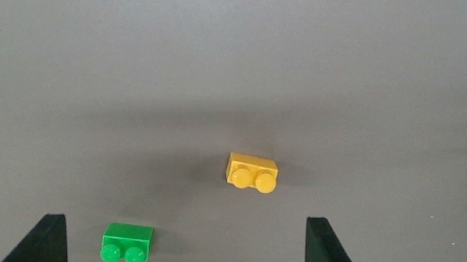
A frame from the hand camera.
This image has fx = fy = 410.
To drag the green two-stud brick at (x=125, y=242) away from the centre of the photo, which way should it be pulled, left or right?
1: left
2: right
Answer: 1: left
Which side should I shove the green two-stud brick at (x=125, y=242) from, right or left, so it slides out of the frame across the closer side edge?
1: left
2: right
Answer: 2: right
